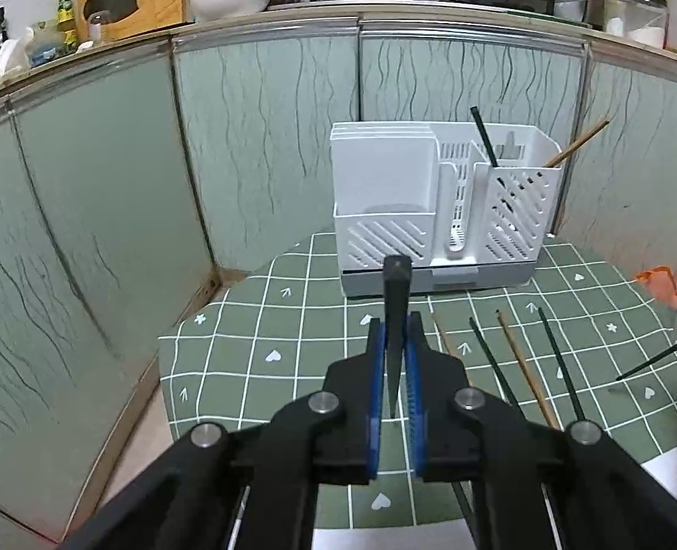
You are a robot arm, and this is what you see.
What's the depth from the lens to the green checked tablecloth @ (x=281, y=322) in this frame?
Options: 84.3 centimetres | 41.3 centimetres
41.3 centimetres
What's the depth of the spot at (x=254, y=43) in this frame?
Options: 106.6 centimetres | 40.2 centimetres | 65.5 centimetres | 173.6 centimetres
65.5 centimetres
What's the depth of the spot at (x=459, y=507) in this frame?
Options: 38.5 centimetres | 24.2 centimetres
24.2 centimetres
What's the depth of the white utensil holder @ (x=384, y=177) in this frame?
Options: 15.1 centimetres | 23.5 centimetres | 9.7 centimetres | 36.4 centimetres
36.4 centimetres
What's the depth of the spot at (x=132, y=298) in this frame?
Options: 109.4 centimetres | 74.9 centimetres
74.9 centimetres
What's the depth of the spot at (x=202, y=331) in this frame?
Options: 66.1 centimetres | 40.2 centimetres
40.2 centimetres
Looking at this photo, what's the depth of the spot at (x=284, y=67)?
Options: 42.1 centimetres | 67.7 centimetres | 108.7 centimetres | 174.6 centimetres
67.7 centimetres
